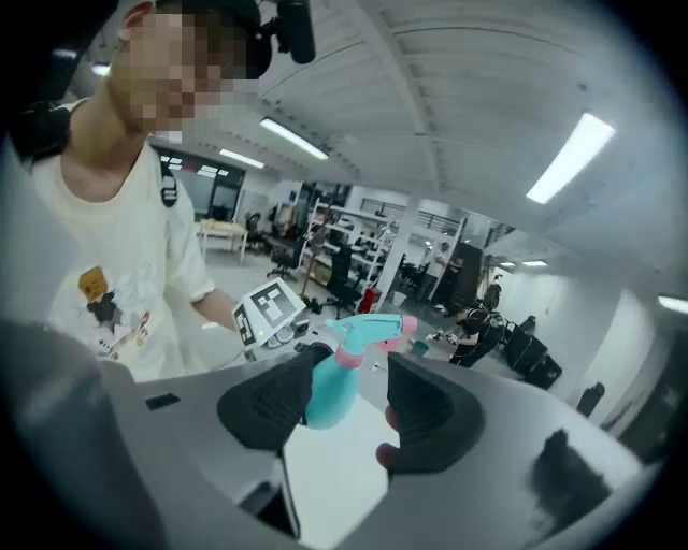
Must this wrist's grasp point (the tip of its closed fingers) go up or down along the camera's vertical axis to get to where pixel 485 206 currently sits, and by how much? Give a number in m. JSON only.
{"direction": "up", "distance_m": 1.473}

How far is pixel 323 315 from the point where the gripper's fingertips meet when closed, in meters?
2.860

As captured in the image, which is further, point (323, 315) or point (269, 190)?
point (269, 190)

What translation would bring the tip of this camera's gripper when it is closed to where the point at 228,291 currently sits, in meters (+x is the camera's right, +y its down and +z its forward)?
(-2.008, 0.218, 2.243)

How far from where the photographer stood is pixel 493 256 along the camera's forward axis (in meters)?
3.593

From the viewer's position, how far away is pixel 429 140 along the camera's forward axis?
5.158 ft

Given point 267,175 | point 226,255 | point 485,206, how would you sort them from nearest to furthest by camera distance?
point 485,206, point 226,255, point 267,175

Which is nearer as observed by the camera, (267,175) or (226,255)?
(226,255)

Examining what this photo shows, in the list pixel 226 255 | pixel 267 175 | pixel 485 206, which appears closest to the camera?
pixel 485 206

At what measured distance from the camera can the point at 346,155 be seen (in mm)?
3077

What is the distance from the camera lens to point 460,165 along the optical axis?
1970 millimetres

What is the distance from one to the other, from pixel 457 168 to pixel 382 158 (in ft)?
4.749

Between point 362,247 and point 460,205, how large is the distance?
7.853ft

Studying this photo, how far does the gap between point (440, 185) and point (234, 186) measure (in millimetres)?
5763

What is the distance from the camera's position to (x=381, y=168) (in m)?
3.195

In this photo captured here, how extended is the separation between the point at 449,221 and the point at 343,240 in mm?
3085

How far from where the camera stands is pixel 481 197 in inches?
102.16

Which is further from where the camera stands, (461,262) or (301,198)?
(301,198)

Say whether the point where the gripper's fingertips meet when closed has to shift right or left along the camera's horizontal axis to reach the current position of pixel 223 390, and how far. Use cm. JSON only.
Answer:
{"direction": "left", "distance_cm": 4.0}

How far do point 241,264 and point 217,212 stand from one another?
8.095 feet

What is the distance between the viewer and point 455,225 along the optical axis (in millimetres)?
4004

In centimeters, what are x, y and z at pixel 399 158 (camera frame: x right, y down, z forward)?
(95.0, -218.9, 255.8)

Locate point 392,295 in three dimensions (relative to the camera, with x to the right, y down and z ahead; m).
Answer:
(1.127, 0.517, 3.996)

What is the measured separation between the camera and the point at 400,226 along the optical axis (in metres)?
3.532

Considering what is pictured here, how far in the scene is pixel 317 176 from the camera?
4.294 m

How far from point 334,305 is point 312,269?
141.9 centimetres

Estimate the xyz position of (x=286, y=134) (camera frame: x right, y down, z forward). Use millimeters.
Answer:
(-994, -2265, 2016)
